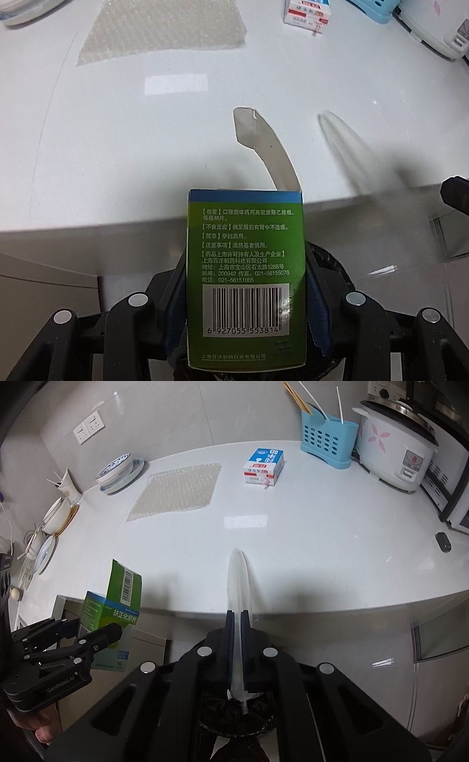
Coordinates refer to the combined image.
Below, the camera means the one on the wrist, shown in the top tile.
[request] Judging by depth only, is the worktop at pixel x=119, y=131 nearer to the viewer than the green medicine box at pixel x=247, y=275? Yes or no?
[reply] No.
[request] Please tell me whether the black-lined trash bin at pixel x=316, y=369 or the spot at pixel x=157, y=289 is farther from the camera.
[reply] black-lined trash bin at pixel x=316, y=369
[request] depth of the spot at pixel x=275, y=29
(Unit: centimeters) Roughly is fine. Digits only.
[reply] 33
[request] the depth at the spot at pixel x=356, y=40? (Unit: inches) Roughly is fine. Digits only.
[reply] 14
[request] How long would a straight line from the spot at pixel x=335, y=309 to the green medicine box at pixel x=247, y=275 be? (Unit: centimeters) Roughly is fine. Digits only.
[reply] 4
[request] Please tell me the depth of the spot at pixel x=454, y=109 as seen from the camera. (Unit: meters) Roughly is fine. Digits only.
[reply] 0.35
